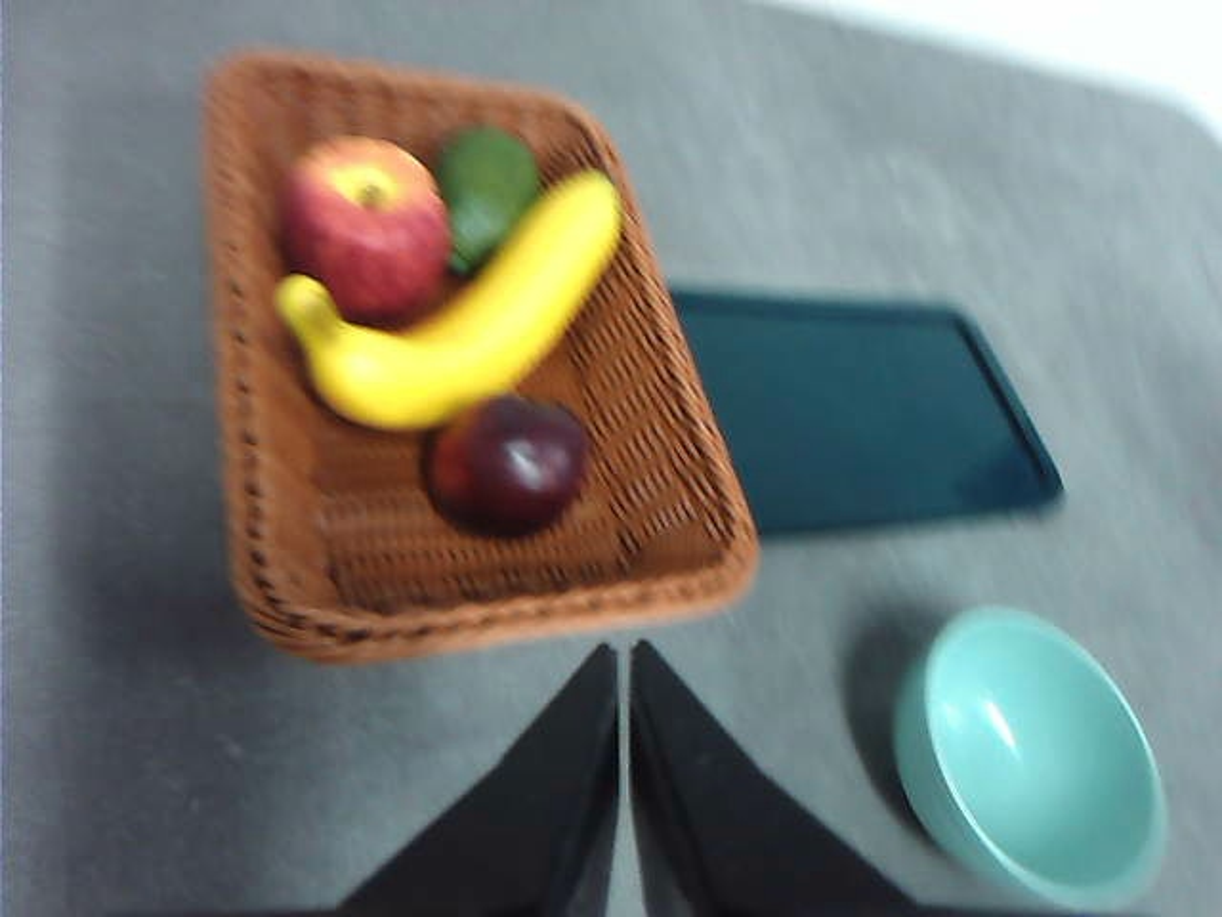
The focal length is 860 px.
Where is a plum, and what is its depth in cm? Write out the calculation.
Location: (506, 465)
Edges: (428, 455), (583, 477)
Span in the image = sqrt((583 - 428)^2 + (477 - 455)^2) = 157 px
Actual span: about 6.4 cm
Distance = focal length * actual span / span in the image = 860 * 6.4 / 157 = 35.1 cm
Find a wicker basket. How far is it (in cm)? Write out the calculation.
Location: (659, 554)
Edges: (216, 363), (679, 330)
Span in the image = sqrt((679 - 216)^2 + (363 - 330)^2) = 464 px
Actual span: about 19.6 cm
Distance = focal length * actual span / span in the image = 860 * 19.6 / 464 = 36.3 cm
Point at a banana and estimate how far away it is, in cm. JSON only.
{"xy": [461, 321], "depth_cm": 37.5}
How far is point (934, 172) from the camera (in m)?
0.703
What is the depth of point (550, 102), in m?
0.453
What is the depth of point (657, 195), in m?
0.553
